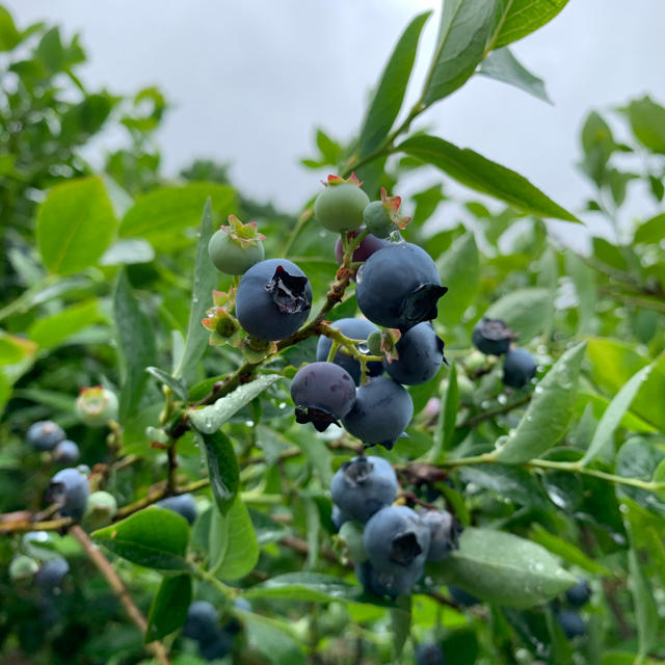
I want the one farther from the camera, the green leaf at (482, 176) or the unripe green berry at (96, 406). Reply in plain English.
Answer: Ranking the green leaf at (482, 176) and the unripe green berry at (96, 406) by depth, the farther comes out as the unripe green berry.
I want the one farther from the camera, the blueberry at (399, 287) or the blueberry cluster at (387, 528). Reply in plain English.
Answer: Ranking the blueberry at (399, 287) and the blueberry cluster at (387, 528) by depth, the farther comes out as the blueberry cluster.
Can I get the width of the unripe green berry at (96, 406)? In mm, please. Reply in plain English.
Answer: A gripper closing on the unripe green berry at (96, 406) needs an opening of about 12 mm.
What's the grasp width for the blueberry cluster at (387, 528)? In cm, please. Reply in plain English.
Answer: Measured across, the blueberry cluster at (387, 528) comes to 3.2 cm.
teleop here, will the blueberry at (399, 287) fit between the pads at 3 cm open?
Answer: Yes.
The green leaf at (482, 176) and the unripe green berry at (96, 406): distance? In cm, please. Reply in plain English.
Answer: The vector from the green leaf at (482, 176) to the unripe green berry at (96, 406) has a length of 13.4 cm.
